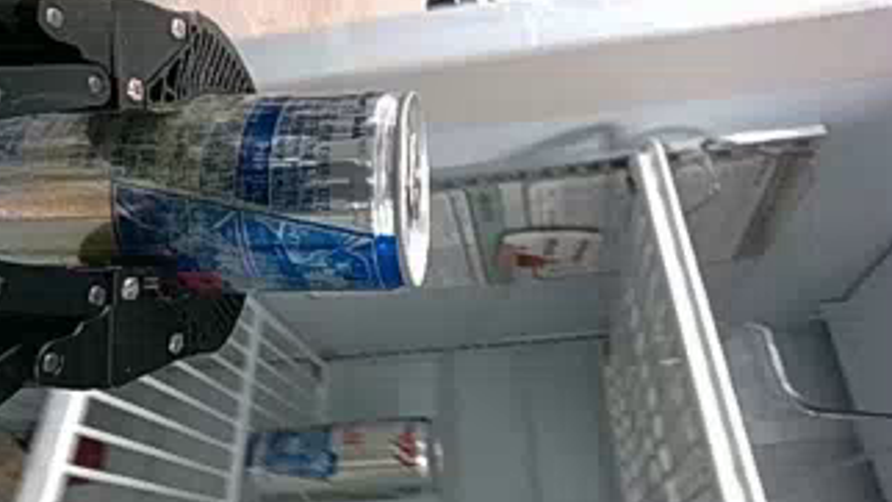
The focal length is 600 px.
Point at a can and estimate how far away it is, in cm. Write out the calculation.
Location: (355, 459)
Edges: (247, 467), (437, 455)
Size in the image = √((437 - 247)² + (467 - 455)²) = 190 px
True size ≈ 13.2 cm
Distance from the camera = focal length · true size / size in the image = 600 · 13.2 / 190 = 41.7 cm
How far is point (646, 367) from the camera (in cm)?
38.6
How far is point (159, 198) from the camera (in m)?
0.15
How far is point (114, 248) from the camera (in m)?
0.15
